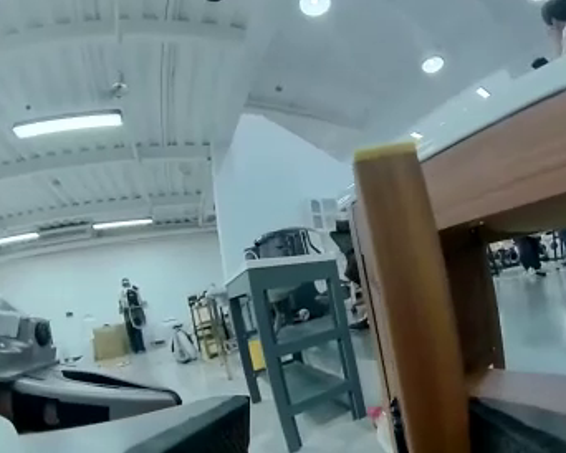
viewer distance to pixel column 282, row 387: 81.2 cm
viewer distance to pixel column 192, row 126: 314.8 cm
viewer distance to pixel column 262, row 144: 417.0 cm
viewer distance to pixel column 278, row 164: 417.0 cm
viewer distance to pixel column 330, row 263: 101.5 cm
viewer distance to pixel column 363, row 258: 31.6 cm
